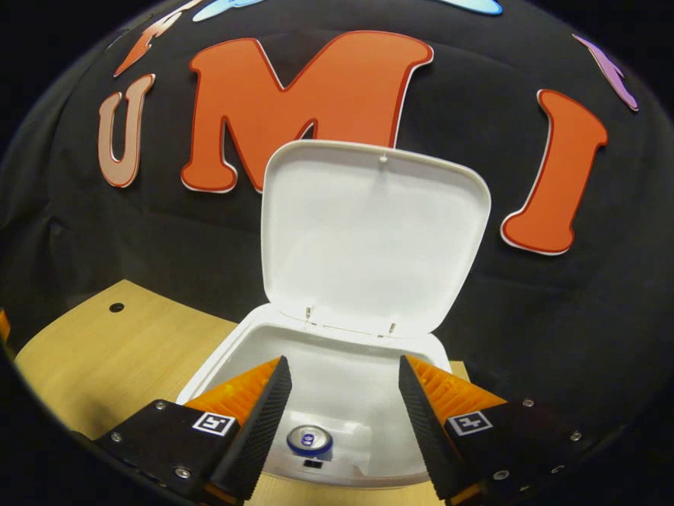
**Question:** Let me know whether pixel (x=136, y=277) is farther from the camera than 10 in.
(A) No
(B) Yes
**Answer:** B

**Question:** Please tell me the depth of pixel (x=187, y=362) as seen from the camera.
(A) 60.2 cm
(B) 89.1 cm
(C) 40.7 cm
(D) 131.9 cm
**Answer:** C

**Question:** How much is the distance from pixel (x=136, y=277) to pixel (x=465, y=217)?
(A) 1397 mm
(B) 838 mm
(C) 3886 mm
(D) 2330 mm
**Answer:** B

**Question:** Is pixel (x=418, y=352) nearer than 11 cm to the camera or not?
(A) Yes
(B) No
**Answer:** B

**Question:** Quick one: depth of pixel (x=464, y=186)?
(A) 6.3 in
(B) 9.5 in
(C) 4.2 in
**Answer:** A

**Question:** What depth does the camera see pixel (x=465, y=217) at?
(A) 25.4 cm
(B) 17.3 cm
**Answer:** B

